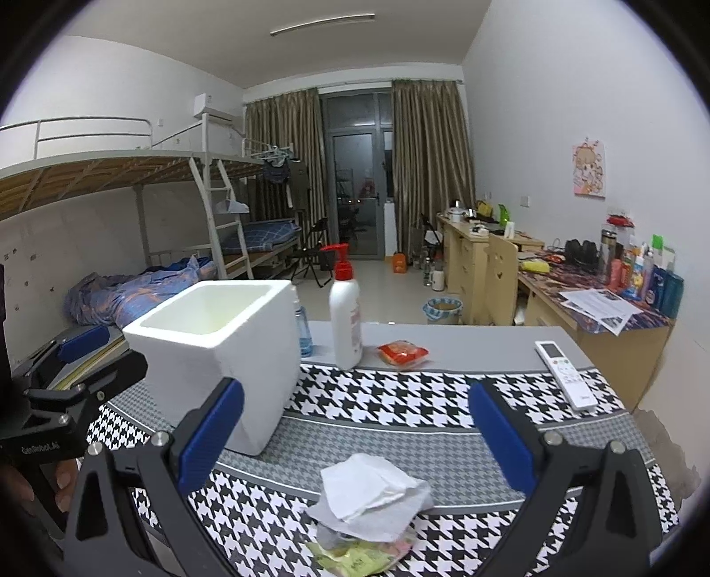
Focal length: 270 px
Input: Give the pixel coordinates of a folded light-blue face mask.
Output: not in the image
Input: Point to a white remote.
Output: (565,375)
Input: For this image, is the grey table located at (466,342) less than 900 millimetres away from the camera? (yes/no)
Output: yes
